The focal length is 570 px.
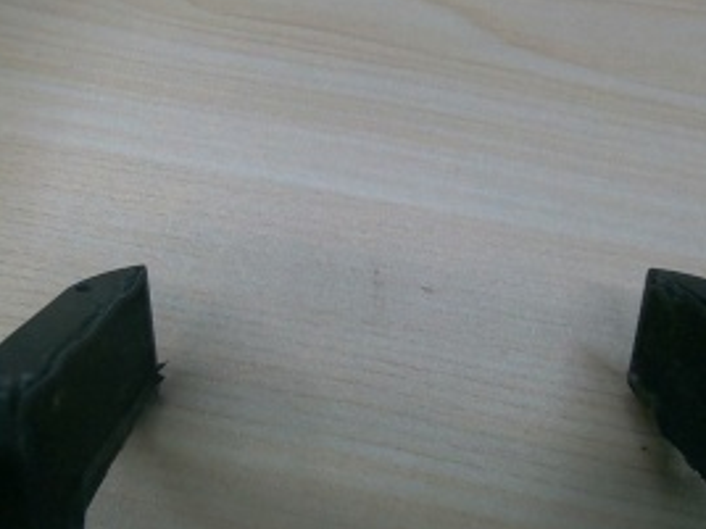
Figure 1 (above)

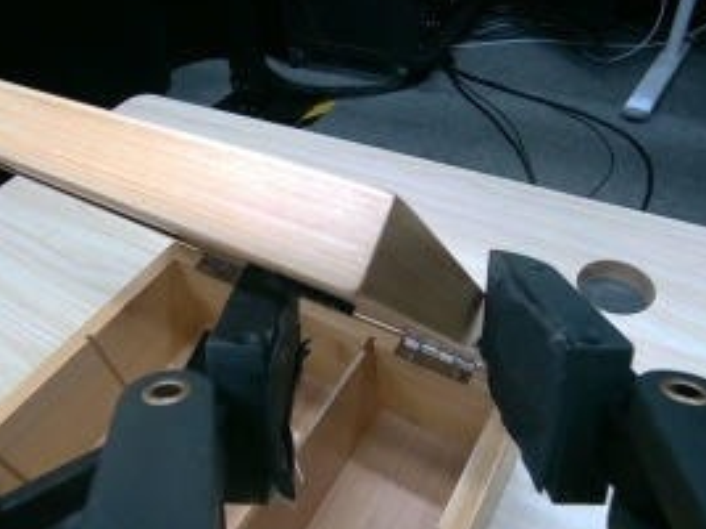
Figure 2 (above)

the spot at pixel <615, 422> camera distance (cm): 7
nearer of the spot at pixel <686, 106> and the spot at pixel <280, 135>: spot at pixel <280, 135>
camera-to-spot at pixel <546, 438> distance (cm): 8
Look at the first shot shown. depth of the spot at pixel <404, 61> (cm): 14
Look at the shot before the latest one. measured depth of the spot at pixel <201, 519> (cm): 9
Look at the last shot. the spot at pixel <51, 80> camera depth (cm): 127
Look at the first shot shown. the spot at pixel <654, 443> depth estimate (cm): 10
